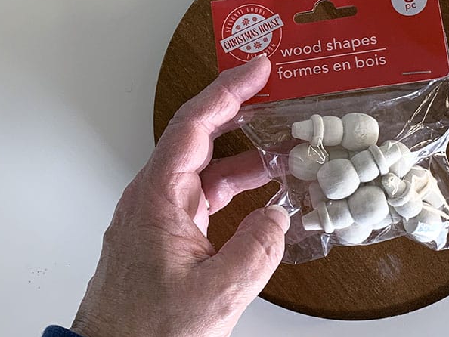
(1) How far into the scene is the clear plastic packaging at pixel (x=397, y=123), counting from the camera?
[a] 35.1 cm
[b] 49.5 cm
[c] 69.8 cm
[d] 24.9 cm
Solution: a
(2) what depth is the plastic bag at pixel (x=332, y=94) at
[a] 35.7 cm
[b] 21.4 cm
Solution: a
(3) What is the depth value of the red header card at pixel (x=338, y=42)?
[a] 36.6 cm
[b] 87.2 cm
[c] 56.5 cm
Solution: a
